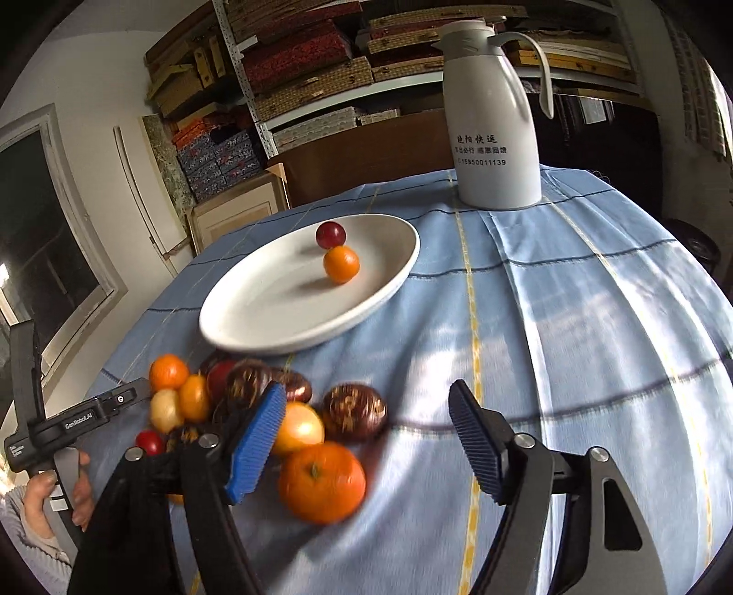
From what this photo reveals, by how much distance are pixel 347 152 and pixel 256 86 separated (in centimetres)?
53.2

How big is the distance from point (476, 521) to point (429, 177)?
0.605 meters

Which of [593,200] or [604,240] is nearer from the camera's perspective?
[604,240]

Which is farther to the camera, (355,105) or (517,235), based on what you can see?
(355,105)

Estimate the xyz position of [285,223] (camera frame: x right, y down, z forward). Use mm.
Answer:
(-183, -194, 579)

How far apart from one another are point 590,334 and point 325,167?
3.969 feet

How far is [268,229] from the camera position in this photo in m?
0.582

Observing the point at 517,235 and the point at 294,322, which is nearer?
the point at 294,322

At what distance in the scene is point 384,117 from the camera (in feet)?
3.291

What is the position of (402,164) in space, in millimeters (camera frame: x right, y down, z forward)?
(141, -621, 1063)

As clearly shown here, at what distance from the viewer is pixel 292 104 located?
3.113 feet

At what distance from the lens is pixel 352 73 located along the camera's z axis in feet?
2.769

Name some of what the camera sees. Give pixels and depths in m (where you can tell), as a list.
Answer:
- window (55,256)
- two-fruit plate (257,325): 0.284 m

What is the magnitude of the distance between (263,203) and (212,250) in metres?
0.687

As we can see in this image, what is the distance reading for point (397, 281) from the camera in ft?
0.728

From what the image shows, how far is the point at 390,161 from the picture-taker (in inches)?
41.99

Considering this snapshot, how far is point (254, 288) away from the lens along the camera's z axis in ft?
1.152

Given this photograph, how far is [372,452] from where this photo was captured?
6.03 inches
